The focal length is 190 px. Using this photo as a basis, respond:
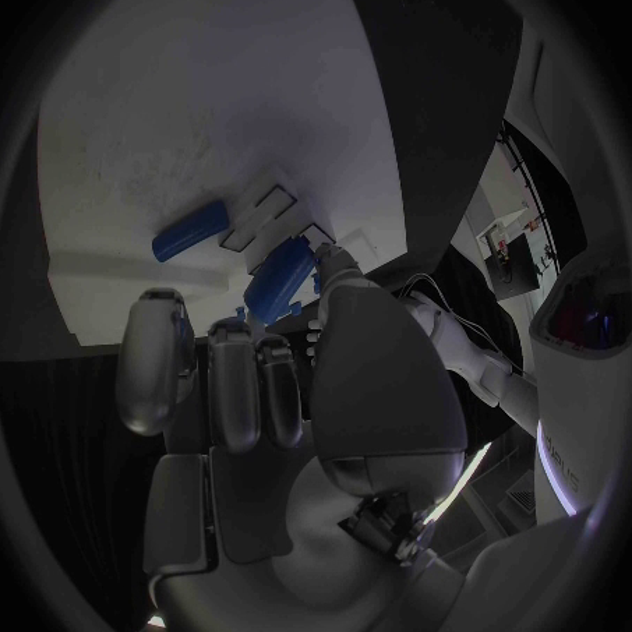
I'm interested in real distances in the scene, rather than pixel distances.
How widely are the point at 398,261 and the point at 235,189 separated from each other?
0.331m

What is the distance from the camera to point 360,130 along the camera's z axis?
0.084 metres

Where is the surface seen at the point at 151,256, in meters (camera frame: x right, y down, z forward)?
(-0.119, -0.035, 0.101)

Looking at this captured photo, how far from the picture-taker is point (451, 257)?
1069mm

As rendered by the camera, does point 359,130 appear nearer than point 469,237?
Yes

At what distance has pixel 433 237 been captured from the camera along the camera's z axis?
287 mm

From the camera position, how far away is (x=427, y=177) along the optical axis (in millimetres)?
138

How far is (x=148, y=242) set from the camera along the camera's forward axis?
9.0 cm

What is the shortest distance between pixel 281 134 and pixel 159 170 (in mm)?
62

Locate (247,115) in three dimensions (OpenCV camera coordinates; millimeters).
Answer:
(-28, -70, 60)

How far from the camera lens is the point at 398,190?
0.145 m

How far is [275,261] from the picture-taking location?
0.424ft

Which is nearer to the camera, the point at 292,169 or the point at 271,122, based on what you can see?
the point at 271,122

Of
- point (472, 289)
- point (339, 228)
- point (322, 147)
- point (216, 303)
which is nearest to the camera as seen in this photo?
point (322, 147)

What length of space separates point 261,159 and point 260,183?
0.039 ft

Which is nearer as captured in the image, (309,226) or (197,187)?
(197,187)

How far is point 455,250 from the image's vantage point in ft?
3.523

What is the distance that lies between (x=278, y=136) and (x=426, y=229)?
250mm

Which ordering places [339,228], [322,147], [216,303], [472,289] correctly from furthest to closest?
[472,289], [216,303], [339,228], [322,147]

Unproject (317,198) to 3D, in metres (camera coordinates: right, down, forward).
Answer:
(0.002, -0.068, 0.126)

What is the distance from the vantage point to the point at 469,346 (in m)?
0.415

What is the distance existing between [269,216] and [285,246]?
0.023 meters
